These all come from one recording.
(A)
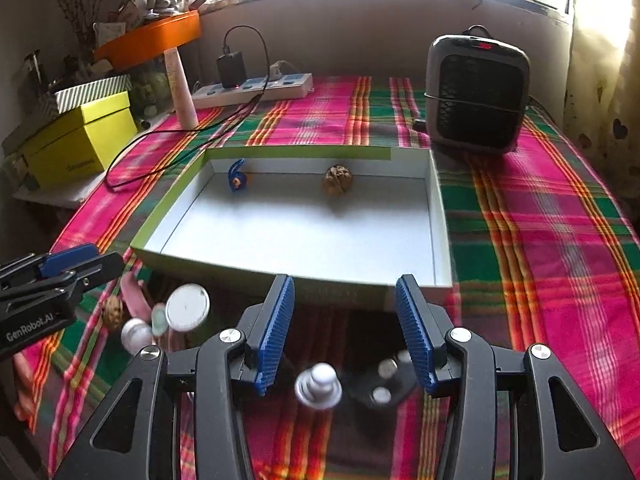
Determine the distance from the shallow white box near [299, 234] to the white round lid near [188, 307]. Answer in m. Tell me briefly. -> Somewhere around 0.108 metres.
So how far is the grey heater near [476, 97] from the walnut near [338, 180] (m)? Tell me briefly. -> About 0.173 metres apart.
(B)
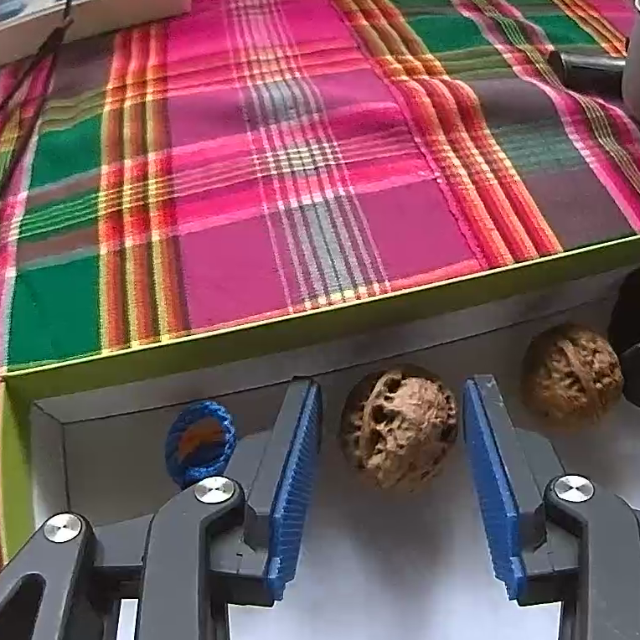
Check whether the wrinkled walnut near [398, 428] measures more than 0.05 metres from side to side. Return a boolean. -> false
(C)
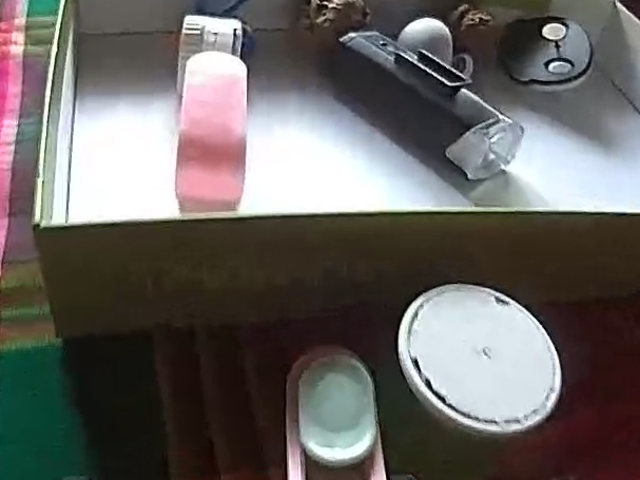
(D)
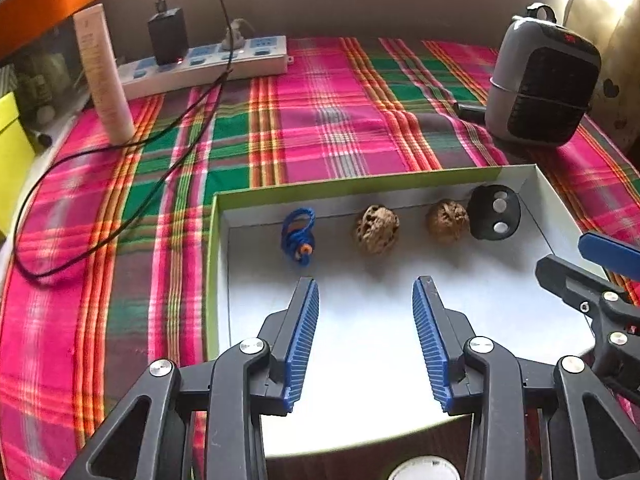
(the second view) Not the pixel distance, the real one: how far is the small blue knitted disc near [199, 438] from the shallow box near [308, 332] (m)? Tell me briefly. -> Estimated: 0.038 metres.
